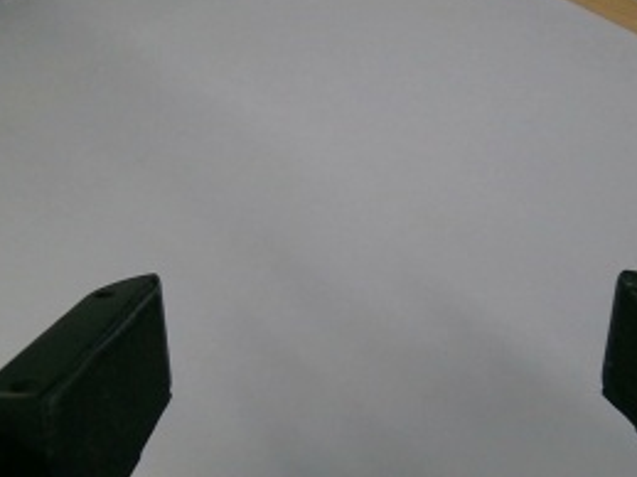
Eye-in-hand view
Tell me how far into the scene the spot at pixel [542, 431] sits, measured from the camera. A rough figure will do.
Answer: around 7 in
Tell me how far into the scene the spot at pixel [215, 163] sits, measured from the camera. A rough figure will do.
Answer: around 9 in
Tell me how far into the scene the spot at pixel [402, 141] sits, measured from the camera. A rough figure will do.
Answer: around 10 in
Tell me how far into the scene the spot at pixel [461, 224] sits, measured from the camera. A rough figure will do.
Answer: around 9 in
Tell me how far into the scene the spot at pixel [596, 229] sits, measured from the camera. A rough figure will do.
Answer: around 9 in
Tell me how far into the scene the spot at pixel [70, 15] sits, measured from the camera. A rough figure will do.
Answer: around 11 in
